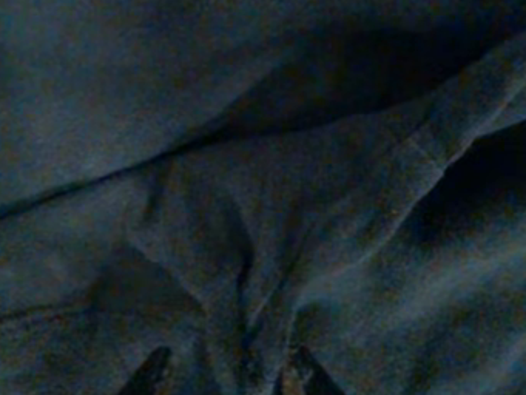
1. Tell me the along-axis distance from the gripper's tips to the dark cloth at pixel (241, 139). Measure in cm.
4.3cm
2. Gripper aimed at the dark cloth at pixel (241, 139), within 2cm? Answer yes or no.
no
